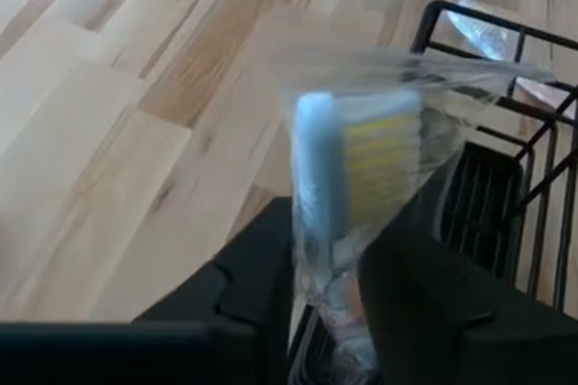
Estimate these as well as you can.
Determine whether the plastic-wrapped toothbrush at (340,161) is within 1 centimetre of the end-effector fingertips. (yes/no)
No
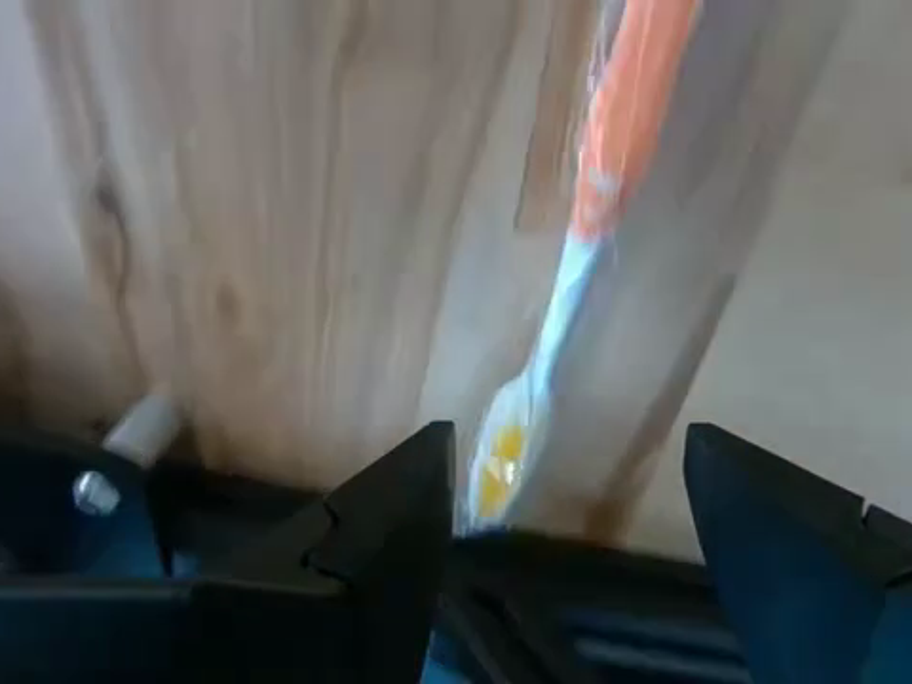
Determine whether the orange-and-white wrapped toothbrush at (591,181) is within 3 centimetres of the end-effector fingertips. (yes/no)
No
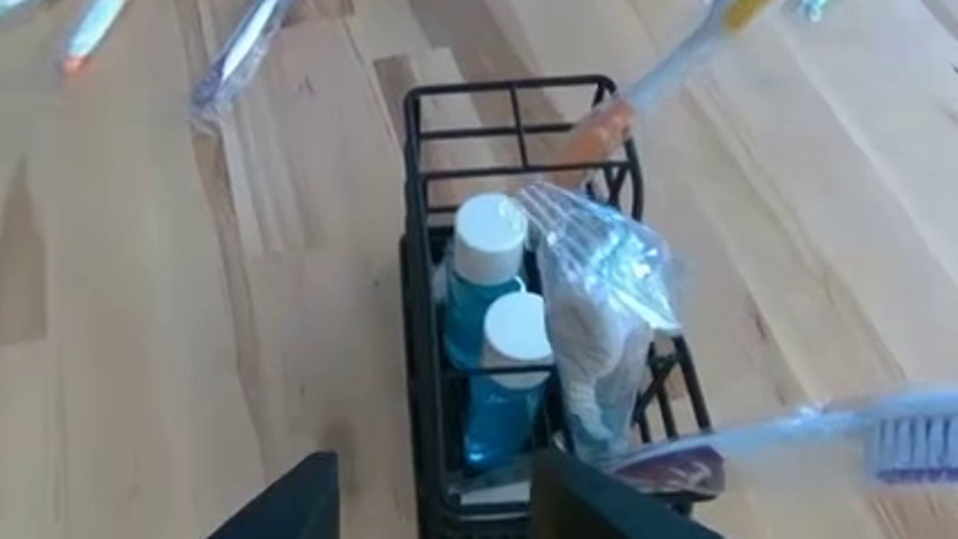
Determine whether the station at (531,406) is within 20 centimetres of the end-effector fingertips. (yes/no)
Yes
